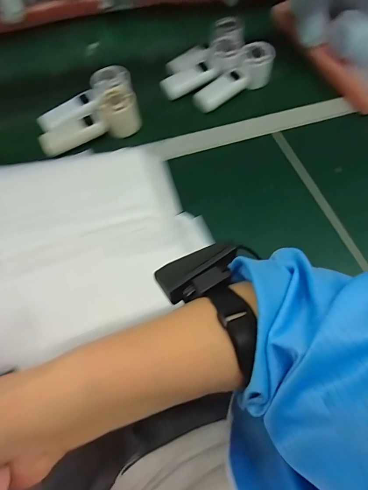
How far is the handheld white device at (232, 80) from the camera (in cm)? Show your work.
Opposite edges: (204, 113), (273, 46)
True span ≈ 17.0 cm
Apparent span = √((273 - 204)² + (113 - 46)²) = 96 px
Focal length ≈ 310 px
Depth = focal length · true span / apparent span = 310 · 17.0 / 96 = 54.9 cm
